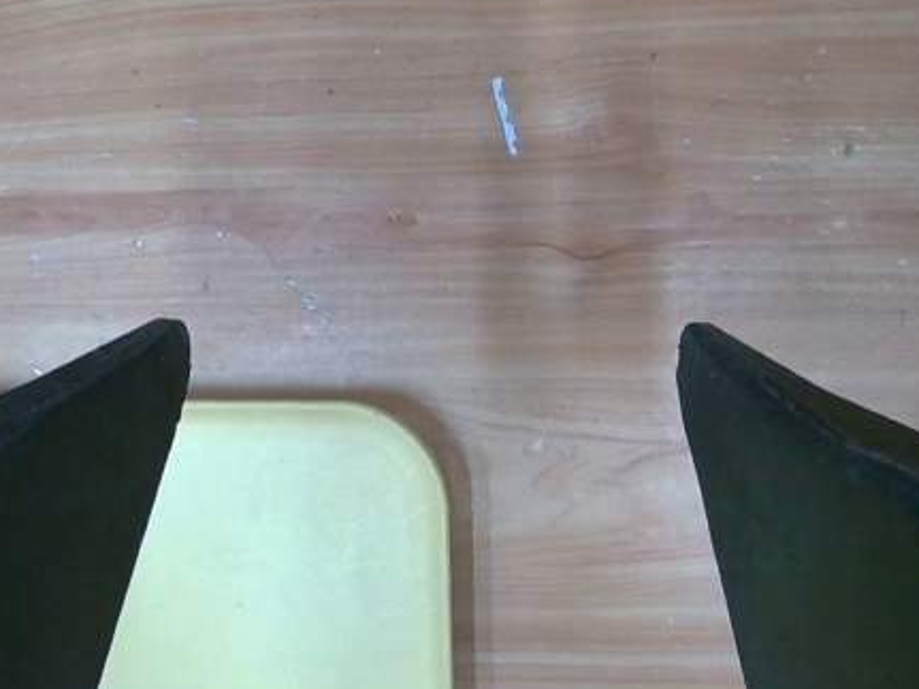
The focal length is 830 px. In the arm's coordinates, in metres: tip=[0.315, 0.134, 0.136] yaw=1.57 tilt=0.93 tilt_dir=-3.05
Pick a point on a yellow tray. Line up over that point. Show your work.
Yellow tray: pixel (284, 626)
Spot straight below the gripper: (493, 316)
Offset right in the picture ≈ -0.069 m
Offset up in the picture ≈ -0.102 m
Picture right, in the arm's axes = (cos(yaw), sin(yaw)) = (cos(1.57), sin(1.57)) = (0.001, 1.000)
Picture up, in the arm's axes = (-sin(yaw), cos(yaw)) = (-1.000, 0.001)
Move = offset right × picture right + offset up × picture up = -0.069 × (0.001, 1.000) + (-0.102) × (-1.000, 0.001) = (0.102, -0.069) m
Goal = tip + move = (0.315, 0.134) + (0.102, -0.069) = (0.417, 0.065) m
Length of the move = √(0.102² + (-0.069)²) = 0.123 m
Lined up before the move (within 0.02 m)? 0.123 ≥ 0.02, so no
